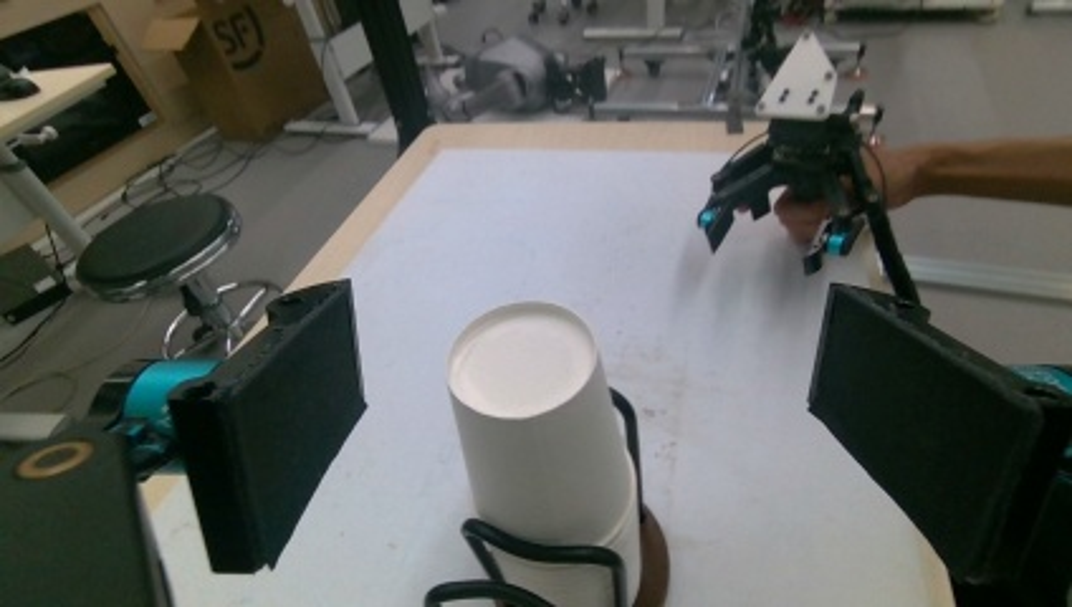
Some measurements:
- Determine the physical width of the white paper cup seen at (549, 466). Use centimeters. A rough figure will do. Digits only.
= 6
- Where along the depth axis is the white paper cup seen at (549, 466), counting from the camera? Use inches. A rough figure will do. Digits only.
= 7
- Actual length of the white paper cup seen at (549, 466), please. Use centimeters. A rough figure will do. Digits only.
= 9
